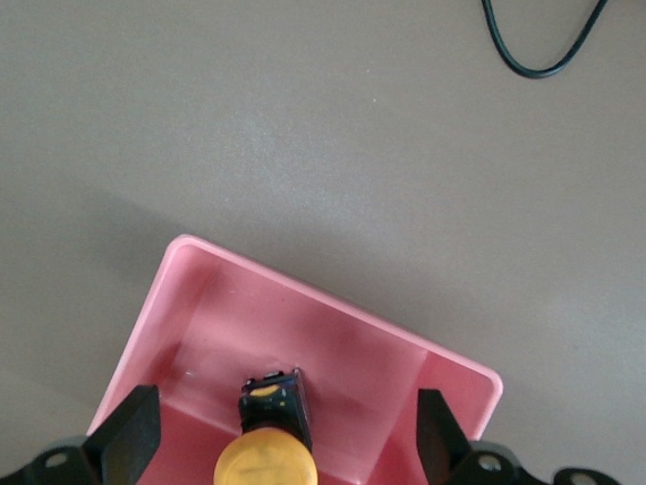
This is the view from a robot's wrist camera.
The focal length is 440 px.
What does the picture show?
A gripper's two black fingers reach over a pink plastic bin holding a dark object with a round yellow part, on a plain grey surface with a dark cable at the top right.
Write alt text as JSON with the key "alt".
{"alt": "Black gripper fingers over a pink bin containing a dark and yellow object, on a grey surface"}
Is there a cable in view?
Yes, a dark one at the top right.
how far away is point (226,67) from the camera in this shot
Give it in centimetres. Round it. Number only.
23
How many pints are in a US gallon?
8 pints
